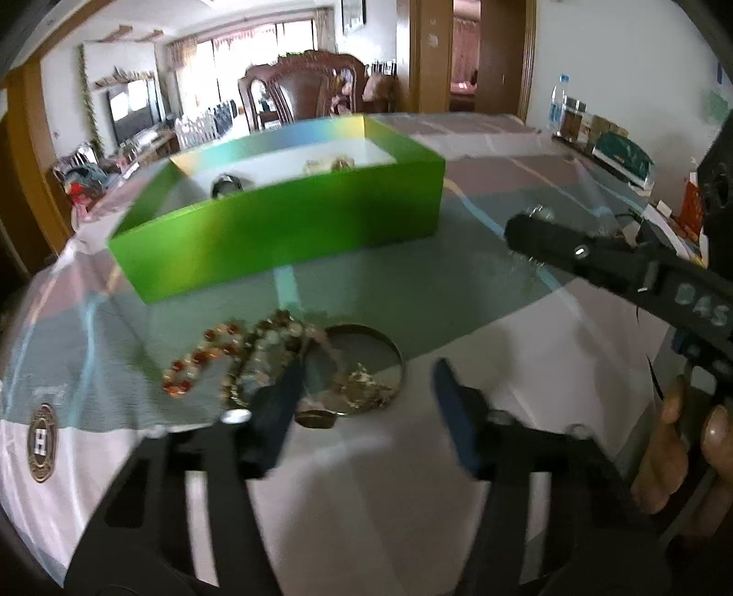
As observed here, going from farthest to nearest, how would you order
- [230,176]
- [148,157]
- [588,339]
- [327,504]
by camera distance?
[148,157], [230,176], [588,339], [327,504]

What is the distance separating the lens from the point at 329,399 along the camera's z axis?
0.142 metres

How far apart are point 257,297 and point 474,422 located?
0.173 metres

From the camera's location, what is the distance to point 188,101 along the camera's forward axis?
3680mm

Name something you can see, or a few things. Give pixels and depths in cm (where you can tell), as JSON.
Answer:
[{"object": "metal bangle", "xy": [366, 366]}, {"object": "pale ornament", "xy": [330, 164]}, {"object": "bench", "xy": [458, 481], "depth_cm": 11.1}, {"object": "carved wooden chair", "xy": [305, 87], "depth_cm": 78.2}]

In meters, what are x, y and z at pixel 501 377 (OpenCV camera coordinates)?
(0.082, 0.052, 0.151)

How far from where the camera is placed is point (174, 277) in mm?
186

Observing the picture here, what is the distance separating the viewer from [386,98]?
2150 millimetres

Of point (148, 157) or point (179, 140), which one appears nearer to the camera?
point (148, 157)

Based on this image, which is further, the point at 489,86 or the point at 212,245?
the point at 489,86

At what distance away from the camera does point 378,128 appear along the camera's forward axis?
304 millimetres

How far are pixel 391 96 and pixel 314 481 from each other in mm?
2777

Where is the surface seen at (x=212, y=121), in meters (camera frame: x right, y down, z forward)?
(-2.496, -2.724, 3.427)

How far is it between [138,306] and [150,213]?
0.098 m

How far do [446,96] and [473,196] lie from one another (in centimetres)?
218.3

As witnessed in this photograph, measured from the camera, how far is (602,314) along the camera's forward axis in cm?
17.9

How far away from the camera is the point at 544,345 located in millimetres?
164

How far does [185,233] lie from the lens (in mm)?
166
